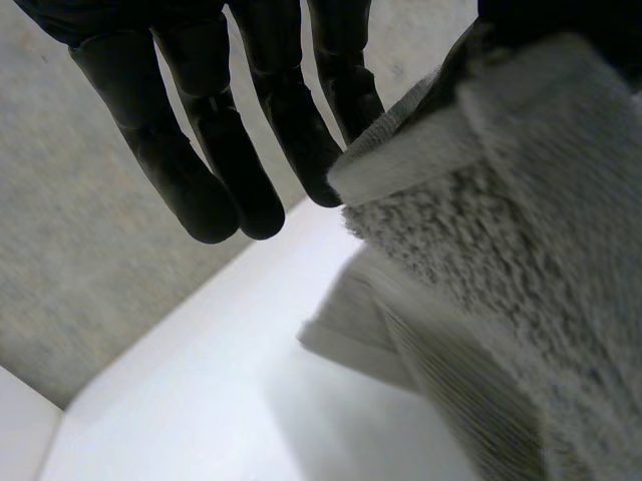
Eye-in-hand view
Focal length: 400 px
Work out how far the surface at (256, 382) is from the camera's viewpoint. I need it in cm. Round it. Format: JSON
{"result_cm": 32}
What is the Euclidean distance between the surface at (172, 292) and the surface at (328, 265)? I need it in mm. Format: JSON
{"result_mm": 324}
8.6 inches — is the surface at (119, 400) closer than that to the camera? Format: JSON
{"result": false}
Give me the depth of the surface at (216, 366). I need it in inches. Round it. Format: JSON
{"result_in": 15}
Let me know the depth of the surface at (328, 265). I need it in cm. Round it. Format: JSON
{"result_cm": 41}
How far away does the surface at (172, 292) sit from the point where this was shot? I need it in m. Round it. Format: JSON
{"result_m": 0.62}
